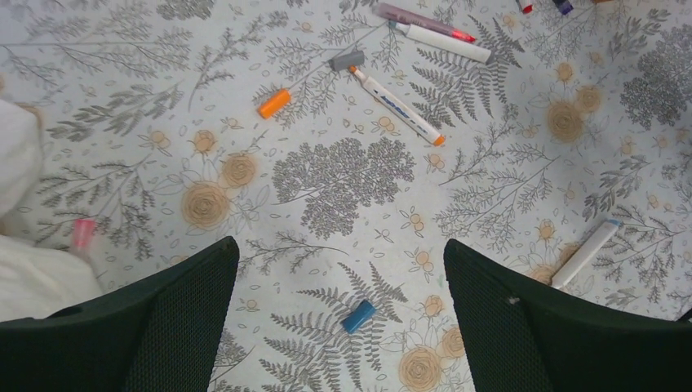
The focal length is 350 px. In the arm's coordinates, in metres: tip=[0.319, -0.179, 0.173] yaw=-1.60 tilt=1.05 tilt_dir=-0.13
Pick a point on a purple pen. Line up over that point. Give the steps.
Purple pen: at (419, 20)
Where the gripper would land: (314, 251)
Offset right in the image ≈ 0.098 m
Offset up in the image ≈ 0.224 m
Image right, in the arm's axes = (cos(yaw), sin(yaw)) = (cos(-1.60), sin(-1.60)) = (-0.029, -1.000)
Image up, in the arm's axes = (-sin(yaw), cos(yaw)) = (1.000, -0.029)
Move = offset right * image right + offset up * image up = 0.098 * (-0.029, -1.000) + 0.224 * (1.000, -0.029) = (0.221, -0.104) m
Goal = tip + move = (0.319, -0.179) + (0.221, -0.104) = (0.540, -0.283) m
Length of the move = sqrt(0.221^2 + (-0.104)^2) = 0.244 m
Already lined up (within 0.02 m)? 0.244 >= 0.02, so no
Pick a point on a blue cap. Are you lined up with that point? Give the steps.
Blue cap: at (364, 312)
Where the gripper would land: (314, 251)
Offset right in the image ≈ 0.044 m
Offset up in the image ≈ -0.052 m
Image right, in the arm's axes = (cos(yaw), sin(yaw)) = (cos(-1.60), sin(-1.60)) = (-0.029, -1.000)
Image up, in the arm's axes = (-sin(yaw), cos(yaw)) = (1.000, -0.029)
Move = offset right * image right + offset up * image up = 0.044 * (-0.029, -1.000) + (-0.052) * (1.000, -0.029) = (-0.053, -0.042) m
Goal = tip + move = (0.319, -0.179) + (-0.053, -0.042) = (0.266, -0.221) m
Length of the move = sqrt((-0.053)^2 + (-0.042)^2) = 0.068 m
Lined up (within 0.02 m)? 0.068 >= 0.02, so no
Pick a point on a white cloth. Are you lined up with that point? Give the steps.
White cloth: at (49, 282)
Where the gripper would land: (314, 251)
Offset right in the image ≈ -0.183 m
Offset up in the image ≈ -0.023 m
Image right, in the arm's axes = (cos(yaw), sin(yaw)) = (cos(-1.60), sin(-1.60)) = (-0.029, -1.000)
Image up, in the arm's axes = (-sin(yaw), cos(yaw)) = (1.000, -0.029)
Move = offset right * image right + offset up * image up = -0.183 * (-0.029, -1.000) + (-0.023) * (1.000, -0.029) = (-0.018, 0.184) m
Goal = tip + move = (0.319, -0.179) + (-0.018, 0.184) = (0.301, 0.005) m
Length of the move = sqrt((-0.018)^2 + 0.184^2) = 0.185 m
Lined up (within 0.02 m)? 0.185 >= 0.02, so no
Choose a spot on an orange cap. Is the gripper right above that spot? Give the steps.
Orange cap: at (280, 100)
Where the gripper would land: (314, 251)
Offset right in the image ≈ -0.033 m
Offset up in the image ≈ 0.132 m
Image right, in the arm's axes = (cos(yaw), sin(yaw)) = (cos(-1.60), sin(-1.60)) = (-0.029, -1.000)
Image up, in the arm's axes = (-sin(yaw), cos(yaw)) = (1.000, -0.029)
Move = offset right * image right + offset up * image up = -0.033 * (-0.029, -1.000) + 0.132 * (1.000, -0.029) = (0.133, 0.029) m
Goal = tip + move = (0.319, -0.179) + (0.133, 0.029) = (0.452, -0.150) m
Length of the move = sqrt(0.133^2 + 0.029^2) = 0.136 m
Lined up (within 0.02 m)? 0.136 >= 0.02, so no
